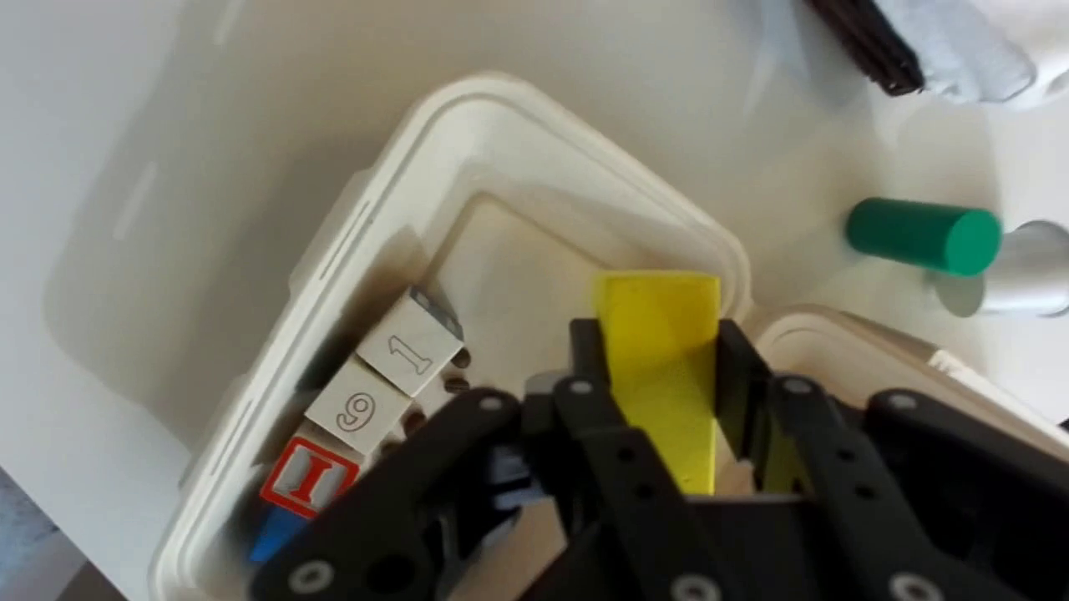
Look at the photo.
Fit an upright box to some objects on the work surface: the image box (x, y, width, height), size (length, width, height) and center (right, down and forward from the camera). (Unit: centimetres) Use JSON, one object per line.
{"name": "green cylinder", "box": [846, 198, 155, 78], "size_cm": [2.8, 2.7, 6.1], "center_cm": [17.6, -3.2, 28.5]}

